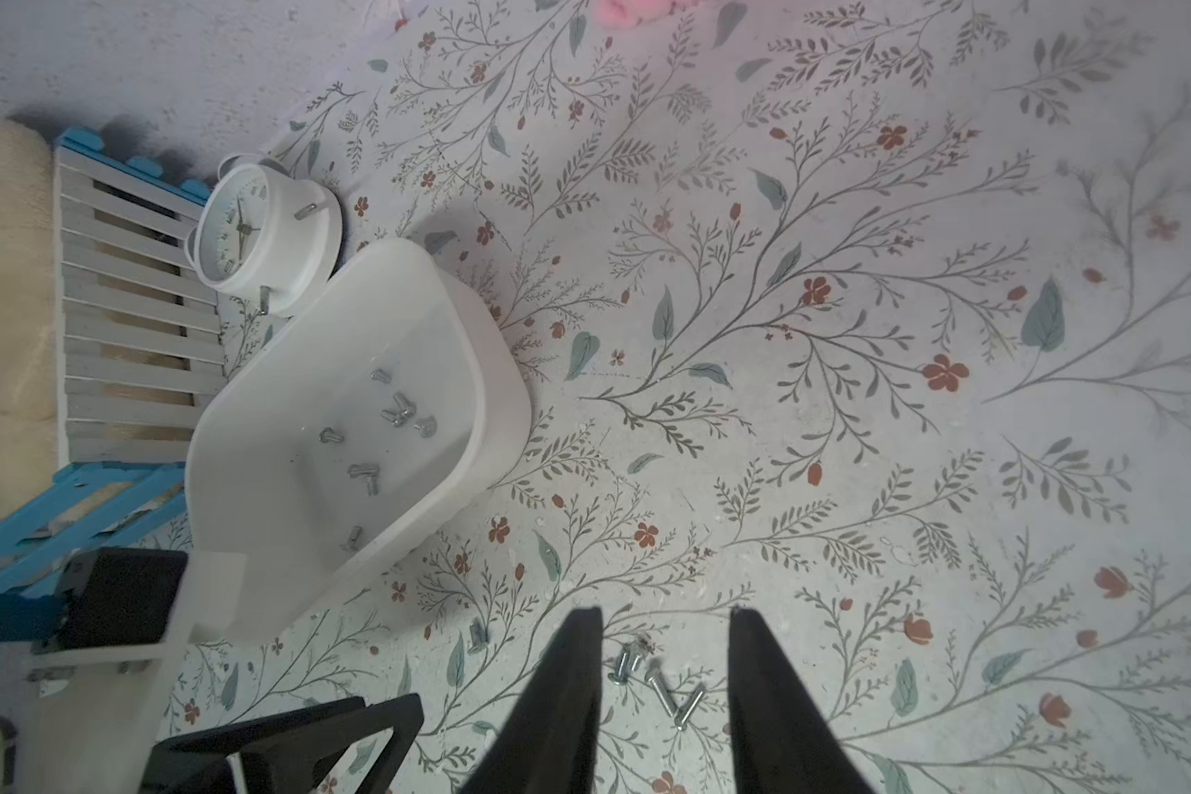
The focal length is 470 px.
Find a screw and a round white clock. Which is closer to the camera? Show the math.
Screw: at (698, 695), depth ≈ 24.9 cm
Round white clock: at (261, 248), depth ≈ 35.6 cm
Depths: 24.9 < 35.6
Closer to the camera: screw
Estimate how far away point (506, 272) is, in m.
0.341
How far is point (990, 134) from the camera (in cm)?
24.5
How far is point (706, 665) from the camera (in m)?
0.254
